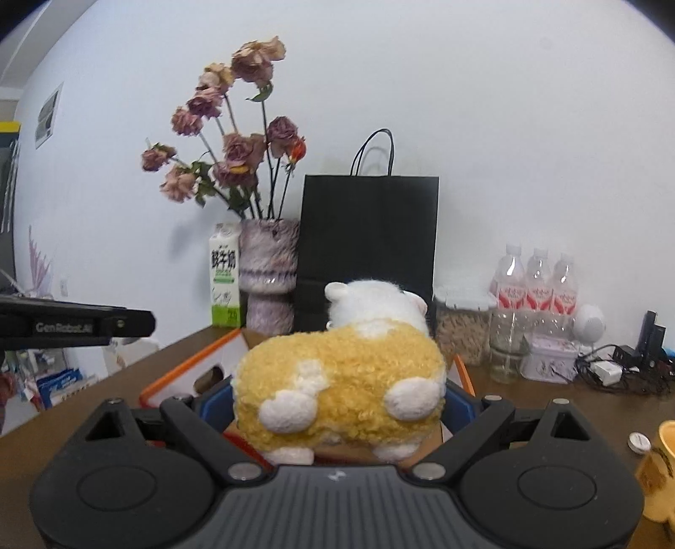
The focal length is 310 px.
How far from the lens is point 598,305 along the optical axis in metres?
0.518

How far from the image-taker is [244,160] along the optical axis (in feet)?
1.566

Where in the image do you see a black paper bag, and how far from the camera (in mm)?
(367, 237), 541 mm

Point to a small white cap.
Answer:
[638,442]

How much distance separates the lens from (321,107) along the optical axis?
2.001 feet

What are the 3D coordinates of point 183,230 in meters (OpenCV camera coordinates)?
(-0.441, -0.214, 0.801)

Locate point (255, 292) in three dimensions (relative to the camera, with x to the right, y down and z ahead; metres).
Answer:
(-0.166, -0.026, 0.618)

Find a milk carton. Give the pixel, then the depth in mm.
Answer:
(226, 287), 672 mm

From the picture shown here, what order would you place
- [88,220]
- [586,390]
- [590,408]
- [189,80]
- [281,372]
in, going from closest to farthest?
[281,372]
[590,408]
[586,390]
[189,80]
[88,220]

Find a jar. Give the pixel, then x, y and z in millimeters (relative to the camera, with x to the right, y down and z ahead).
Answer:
[464,330], at (224, 43, 524)

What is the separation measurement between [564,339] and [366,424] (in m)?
0.585

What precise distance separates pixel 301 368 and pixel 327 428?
0.023 m

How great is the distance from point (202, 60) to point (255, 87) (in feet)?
0.867

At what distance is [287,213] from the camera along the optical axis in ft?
2.266

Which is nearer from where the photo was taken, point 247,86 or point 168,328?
point 247,86

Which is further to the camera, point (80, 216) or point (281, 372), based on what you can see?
point (80, 216)

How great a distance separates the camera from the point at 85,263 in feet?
3.334

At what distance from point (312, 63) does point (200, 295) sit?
68.4 centimetres

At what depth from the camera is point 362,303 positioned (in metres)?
0.159

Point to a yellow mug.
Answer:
(662, 469)

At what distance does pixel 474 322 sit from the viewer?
51.5 cm

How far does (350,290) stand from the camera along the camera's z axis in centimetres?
17.4
